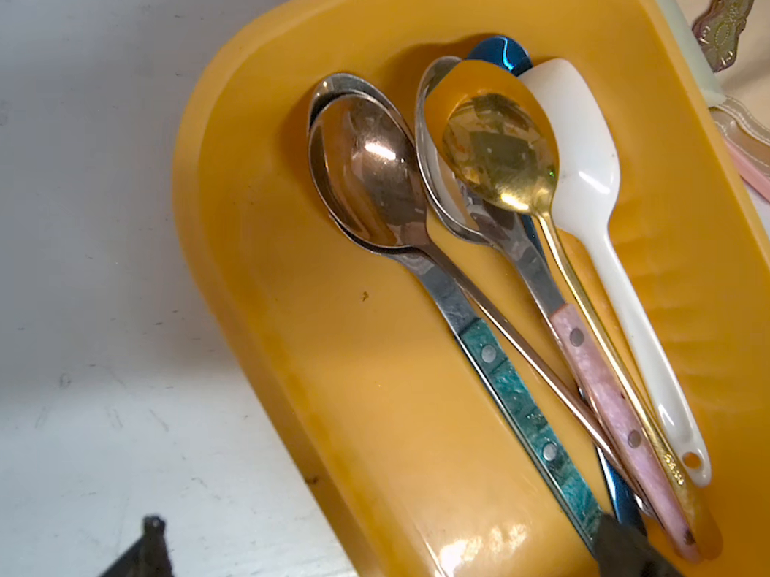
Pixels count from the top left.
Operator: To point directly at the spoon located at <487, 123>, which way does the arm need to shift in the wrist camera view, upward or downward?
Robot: Up
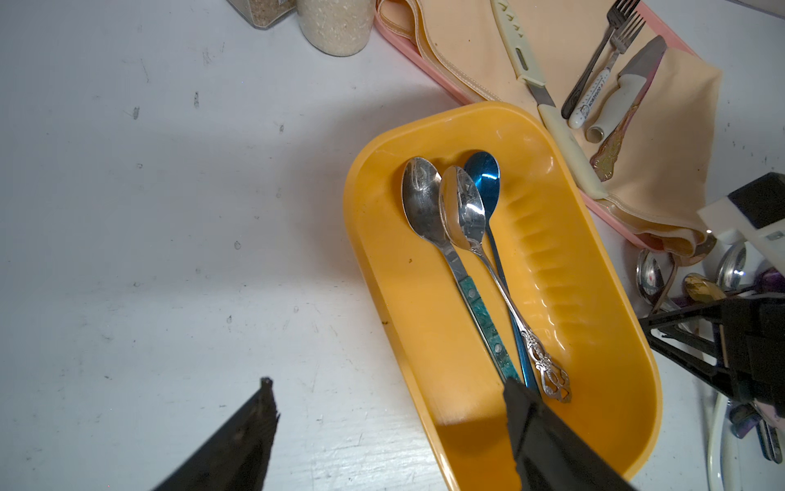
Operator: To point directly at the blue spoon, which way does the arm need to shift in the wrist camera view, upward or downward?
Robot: Up
